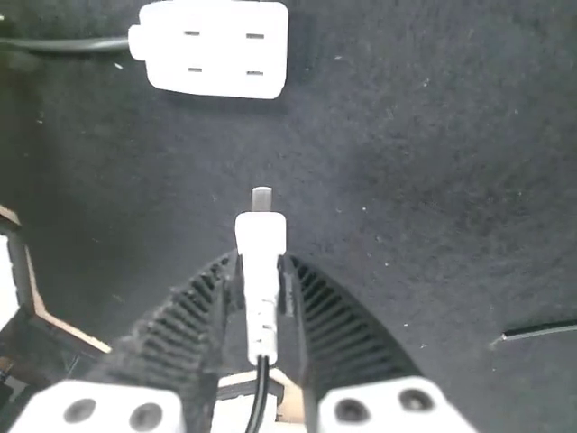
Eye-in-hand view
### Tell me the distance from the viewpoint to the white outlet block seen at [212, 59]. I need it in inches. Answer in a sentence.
That's 5.4 inches.

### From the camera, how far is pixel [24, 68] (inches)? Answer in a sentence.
It's about 6.4 inches away.

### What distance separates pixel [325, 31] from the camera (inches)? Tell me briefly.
About 5.9 inches from the camera.

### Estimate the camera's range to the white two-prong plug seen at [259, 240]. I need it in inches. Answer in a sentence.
The depth is 4.9 inches.

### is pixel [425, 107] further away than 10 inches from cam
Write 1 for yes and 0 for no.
0

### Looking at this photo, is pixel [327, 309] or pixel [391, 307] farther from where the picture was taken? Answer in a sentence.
I'd go with pixel [391, 307].

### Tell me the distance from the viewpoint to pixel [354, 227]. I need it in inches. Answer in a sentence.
It's roughly 7.4 inches from the lens.

